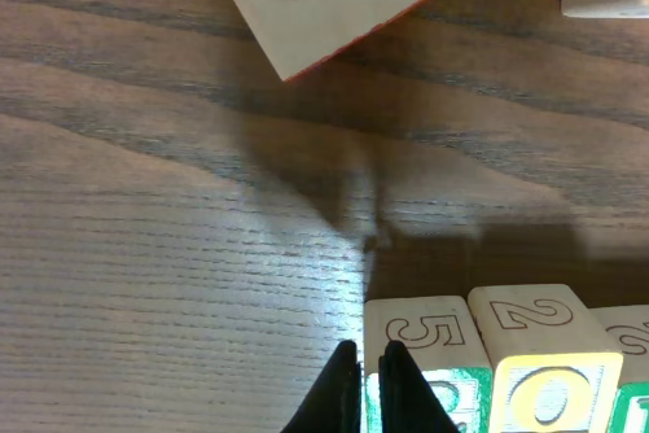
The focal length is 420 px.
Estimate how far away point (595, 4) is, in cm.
8.4
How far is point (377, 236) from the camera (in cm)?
11.7
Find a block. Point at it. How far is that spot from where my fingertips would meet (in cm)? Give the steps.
Where the fingertips would meet: at (361, 364), depth ~ 9.5 cm
Block: at (551, 346), depth ~ 9.7 cm
Forward = object depth - fingertip depth = 9.7 - 9.5 = 0.2 cm
Right of the fingertips ~ 4.4 cm
Down from the fingertips ~ -0.3 cm
Distance = sqrt(forward**2 + right**2 + down**2) = sqrt(0.2**2 + 4.4**2 + (-0.3)**2) = 4.4 cm
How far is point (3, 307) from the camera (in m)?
0.12
